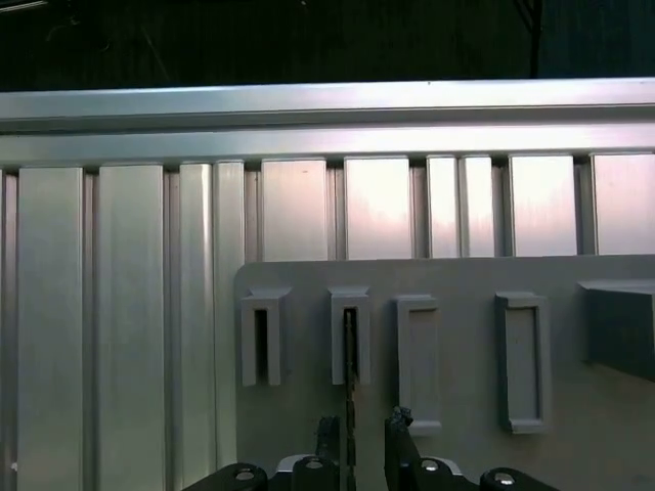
> Depth of the point at (365, 283) from the viewer? I need it in centimeters.
19
> Depth of the grey holder plate at (472, 460) from the viewer? I need it in centimeters.
18
> Depth of the point at (57, 268) from the viewer? I need it in centimeters.
19
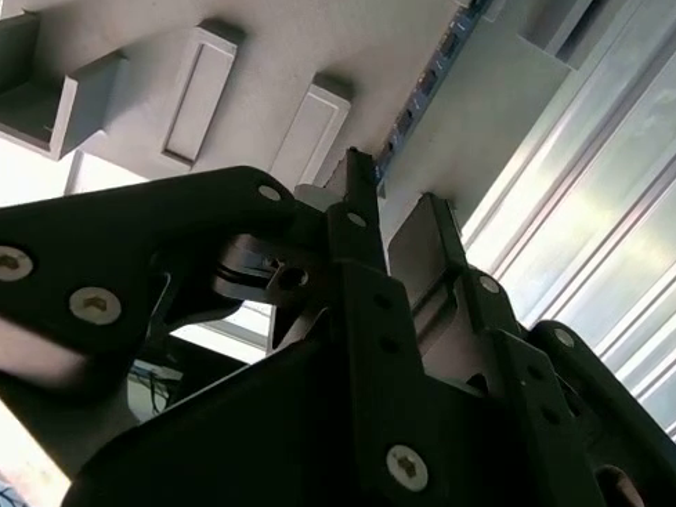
> Depth of the grey tray at (201, 97) from the viewer? I need it in centimeters.
21
> Depth of the point at (324, 75) from the viewer? I need it in centimeters.
22
> Depth of the point at (451, 445) from the viewer? I need it in centimeters.
8
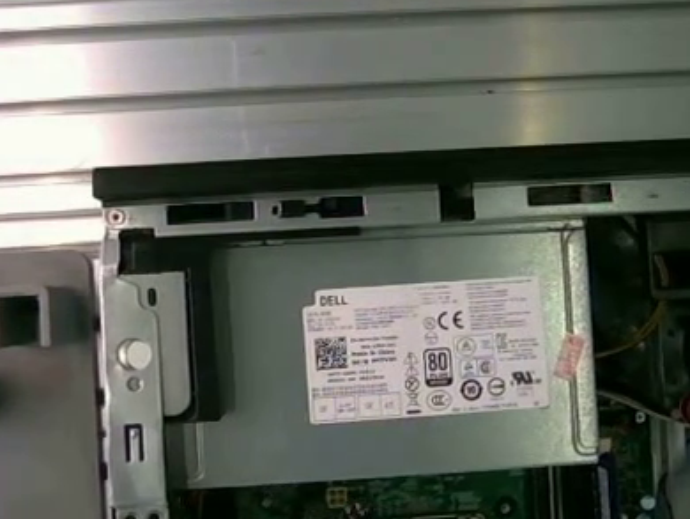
> Depth of the point at (9, 59) from the viewer? I need it in centimeters.
37
> Depth of the point at (271, 142) from the viewer? I need it in centimeters.
38
> Depth of the point at (289, 452) from the viewer? I need it in centimeters.
22
